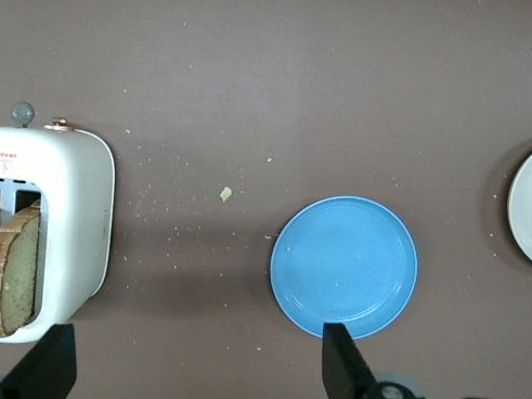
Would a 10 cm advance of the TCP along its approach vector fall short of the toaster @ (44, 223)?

Yes

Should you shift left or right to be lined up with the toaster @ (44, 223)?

Left

